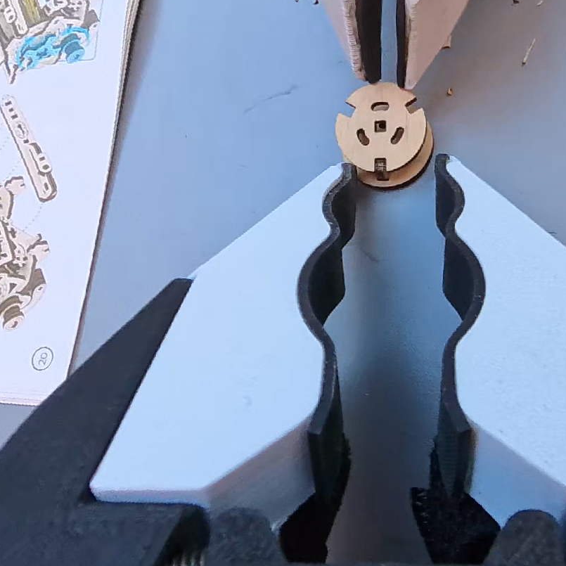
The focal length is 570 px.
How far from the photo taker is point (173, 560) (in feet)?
0.221

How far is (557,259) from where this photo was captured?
0.090 metres

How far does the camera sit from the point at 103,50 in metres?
0.190

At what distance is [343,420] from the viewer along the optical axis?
0.147 m

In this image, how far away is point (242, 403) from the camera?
79 mm

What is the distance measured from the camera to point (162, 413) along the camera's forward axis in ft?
0.262
